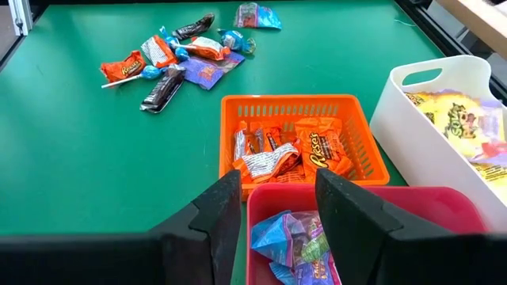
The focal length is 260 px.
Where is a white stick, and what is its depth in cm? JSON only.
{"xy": [135, 77], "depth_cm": 36.7}
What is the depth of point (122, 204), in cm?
26.5
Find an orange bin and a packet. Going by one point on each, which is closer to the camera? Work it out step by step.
Orange bin: at (249, 108), depth ≈ 29.2 cm
Packet: at (119, 70), depth ≈ 36.0 cm
Comparison: 29.2 < 36.0
Answer: orange bin
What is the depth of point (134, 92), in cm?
36.4
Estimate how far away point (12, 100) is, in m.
0.34
